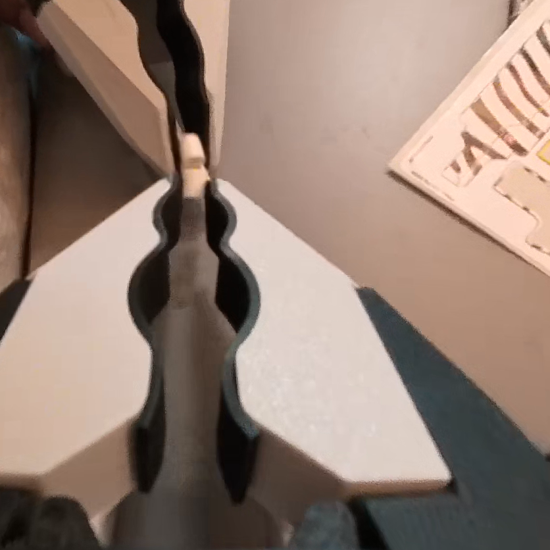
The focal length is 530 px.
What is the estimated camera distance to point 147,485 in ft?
0.253

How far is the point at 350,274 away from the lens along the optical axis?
0.565 feet

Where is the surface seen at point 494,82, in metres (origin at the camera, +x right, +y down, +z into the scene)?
(0.072, -0.066, 0.187)

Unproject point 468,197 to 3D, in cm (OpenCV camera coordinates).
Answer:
(5.9, -2.6, 17.7)

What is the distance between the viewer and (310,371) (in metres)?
0.081

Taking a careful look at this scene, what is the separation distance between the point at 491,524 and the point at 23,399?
0.195 ft

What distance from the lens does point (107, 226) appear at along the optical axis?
0.345 ft

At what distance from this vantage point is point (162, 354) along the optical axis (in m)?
0.166

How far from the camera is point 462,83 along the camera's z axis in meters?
0.188

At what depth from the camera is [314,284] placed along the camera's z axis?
0.097 meters

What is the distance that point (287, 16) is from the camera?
0.204 metres

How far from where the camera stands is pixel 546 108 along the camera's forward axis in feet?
0.601

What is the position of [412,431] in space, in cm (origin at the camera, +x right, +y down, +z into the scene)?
(1.7, 2.0, 7.5)
